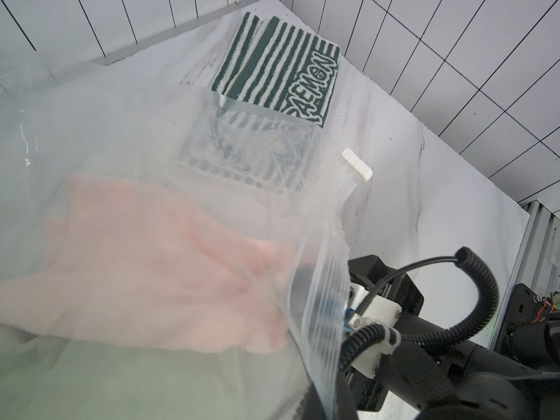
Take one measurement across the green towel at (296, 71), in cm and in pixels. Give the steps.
Real span ≈ 18.9 cm
Edge pixels: (229, 50), (334, 83)
Span in the image = √((334 − 229)² + (83 − 50)²) = 110 px
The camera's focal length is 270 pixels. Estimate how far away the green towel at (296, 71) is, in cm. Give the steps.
Distance = focal length × real span ÷ span in the image = 270 × 18.9 ÷ 110 = 46.4 cm
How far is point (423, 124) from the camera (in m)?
0.53
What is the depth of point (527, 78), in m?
0.43
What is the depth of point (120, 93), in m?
0.38
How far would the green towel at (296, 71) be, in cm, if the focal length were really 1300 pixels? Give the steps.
Distance = focal length × real span ÷ span in the image = 1300 × 18.9 ÷ 110 = 223.4 cm
